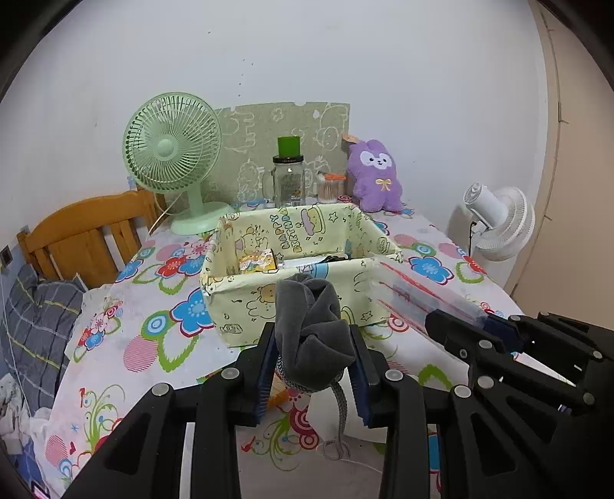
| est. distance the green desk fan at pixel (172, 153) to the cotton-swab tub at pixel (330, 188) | 39.3 centimetres |
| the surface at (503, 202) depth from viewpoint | 59.4 centimetres |
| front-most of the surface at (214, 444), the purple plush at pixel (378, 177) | The surface at (214, 444) |
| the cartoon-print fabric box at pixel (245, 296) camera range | 20.0 centimetres |
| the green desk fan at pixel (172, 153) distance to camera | 34.9 centimetres |
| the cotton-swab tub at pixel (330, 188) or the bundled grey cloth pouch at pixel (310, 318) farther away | The cotton-swab tub |
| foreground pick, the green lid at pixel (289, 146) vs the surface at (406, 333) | The surface at (406, 333) |
